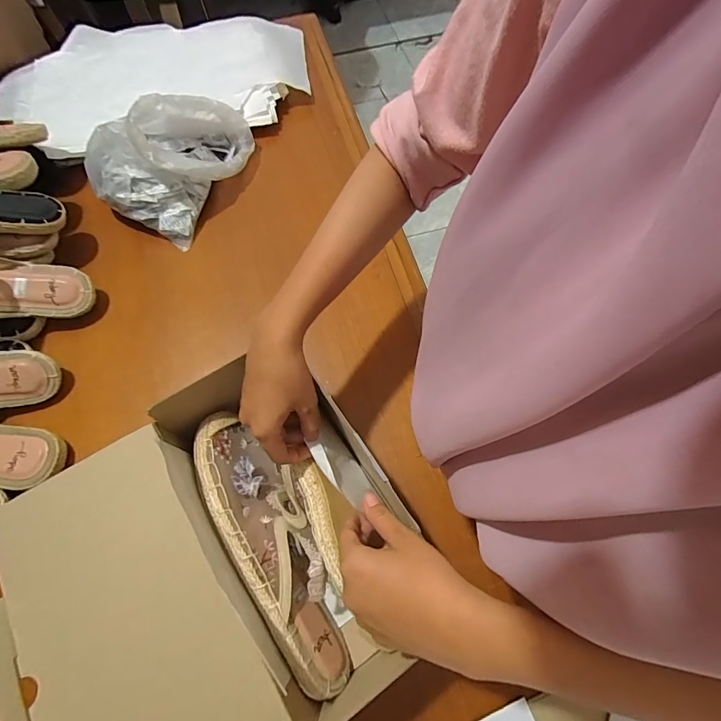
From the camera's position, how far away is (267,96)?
0.67 m

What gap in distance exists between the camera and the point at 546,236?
0.575 feet

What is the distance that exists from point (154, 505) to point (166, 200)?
43.7 cm

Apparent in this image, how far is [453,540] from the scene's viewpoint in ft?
1.32

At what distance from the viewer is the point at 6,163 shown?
1.789 feet

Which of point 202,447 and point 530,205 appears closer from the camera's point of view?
point 530,205

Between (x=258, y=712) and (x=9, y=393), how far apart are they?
1.452ft

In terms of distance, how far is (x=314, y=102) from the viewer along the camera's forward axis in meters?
0.72

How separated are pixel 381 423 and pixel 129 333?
350 mm

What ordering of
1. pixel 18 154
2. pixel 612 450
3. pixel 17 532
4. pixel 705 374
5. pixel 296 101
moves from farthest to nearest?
1. pixel 296 101
2. pixel 18 154
3. pixel 17 532
4. pixel 612 450
5. pixel 705 374

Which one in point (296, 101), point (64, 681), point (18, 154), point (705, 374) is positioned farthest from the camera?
point (296, 101)

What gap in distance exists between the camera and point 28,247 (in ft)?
1.77

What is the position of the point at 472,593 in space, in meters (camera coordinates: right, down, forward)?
(0.067, 0.140, 0.242)

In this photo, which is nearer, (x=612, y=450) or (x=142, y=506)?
(x=612, y=450)

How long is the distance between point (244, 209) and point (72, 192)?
0.28 m

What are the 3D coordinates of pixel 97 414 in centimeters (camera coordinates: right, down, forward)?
(-32.0, 6.5, 48.9)

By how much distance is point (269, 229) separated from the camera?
613mm

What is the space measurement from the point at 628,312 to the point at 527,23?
6.33 inches

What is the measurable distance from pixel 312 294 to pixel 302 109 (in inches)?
21.31

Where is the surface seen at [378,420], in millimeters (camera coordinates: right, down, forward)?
(21, 72, 476)

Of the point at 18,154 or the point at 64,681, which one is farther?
the point at 18,154

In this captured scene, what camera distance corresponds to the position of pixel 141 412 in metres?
0.49

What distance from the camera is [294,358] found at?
332 millimetres
